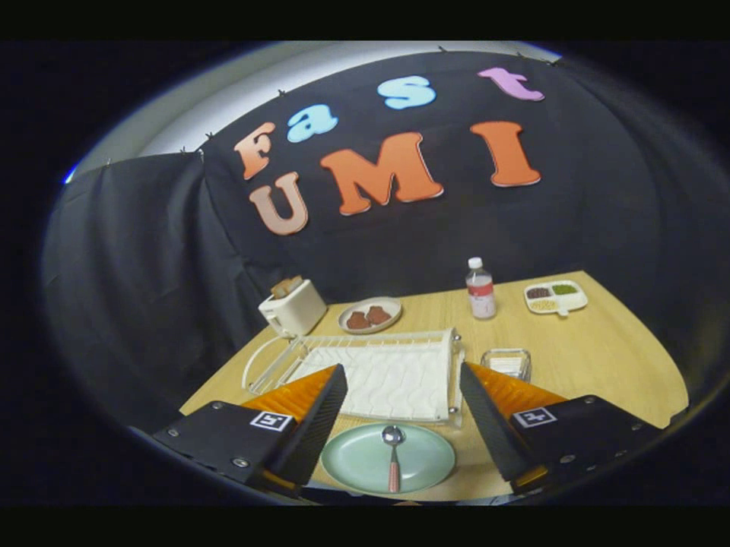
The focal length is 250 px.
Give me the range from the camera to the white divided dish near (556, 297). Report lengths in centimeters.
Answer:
~47.9 centimeters
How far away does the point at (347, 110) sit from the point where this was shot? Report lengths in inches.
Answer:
~25.7 inches
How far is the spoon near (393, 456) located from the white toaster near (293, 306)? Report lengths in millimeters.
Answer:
~566 millimeters
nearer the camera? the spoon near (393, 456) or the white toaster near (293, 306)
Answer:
the spoon
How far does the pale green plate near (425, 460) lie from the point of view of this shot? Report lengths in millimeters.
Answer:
~249 millimeters
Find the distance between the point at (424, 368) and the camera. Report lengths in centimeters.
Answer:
~45.5 centimeters
